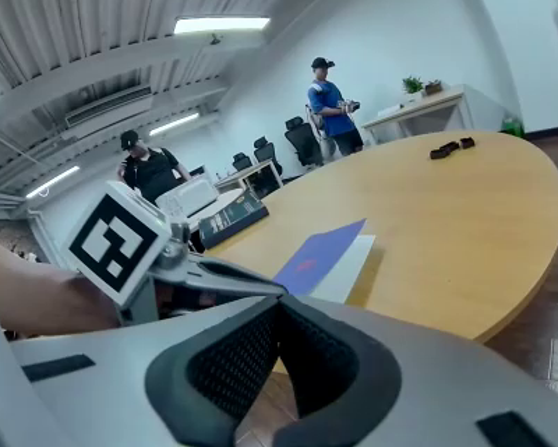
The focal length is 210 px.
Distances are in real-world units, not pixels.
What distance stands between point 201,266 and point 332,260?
20.9 centimetres

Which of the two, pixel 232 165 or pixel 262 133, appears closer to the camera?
pixel 262 133

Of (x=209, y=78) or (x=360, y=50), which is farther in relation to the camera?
(x=209, y=78)

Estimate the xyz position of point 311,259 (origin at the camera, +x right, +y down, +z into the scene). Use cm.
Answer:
(5.9, 6.5, 38.0)

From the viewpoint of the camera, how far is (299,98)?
3282mm

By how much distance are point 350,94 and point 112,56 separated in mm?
3273

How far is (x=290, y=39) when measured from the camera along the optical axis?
262.3 cm

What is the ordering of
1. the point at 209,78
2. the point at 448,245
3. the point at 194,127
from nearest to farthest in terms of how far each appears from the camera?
1. the point at 448,245
2. the point at 209,78
3. the point at 194,127

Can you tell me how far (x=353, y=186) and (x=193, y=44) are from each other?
317.1cm

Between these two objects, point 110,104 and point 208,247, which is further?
point 110,104

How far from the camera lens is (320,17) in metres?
2.105

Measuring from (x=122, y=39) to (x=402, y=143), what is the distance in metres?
3.136

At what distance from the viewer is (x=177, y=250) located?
17.4cm

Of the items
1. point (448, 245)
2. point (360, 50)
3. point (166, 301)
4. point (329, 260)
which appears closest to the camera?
point (166, 301)

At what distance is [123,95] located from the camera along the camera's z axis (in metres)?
2.416

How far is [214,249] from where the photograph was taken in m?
0.684

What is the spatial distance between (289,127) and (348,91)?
120.1cm

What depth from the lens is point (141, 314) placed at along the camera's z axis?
134mm

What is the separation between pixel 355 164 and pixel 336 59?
8.759 ft

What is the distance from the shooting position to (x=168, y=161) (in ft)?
6.446

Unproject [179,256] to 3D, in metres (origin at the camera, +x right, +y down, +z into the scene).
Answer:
(-0.085, 0.030, 0.173)

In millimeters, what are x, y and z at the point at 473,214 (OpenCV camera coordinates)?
(301, -4, 258)

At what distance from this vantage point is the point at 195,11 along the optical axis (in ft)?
5.824
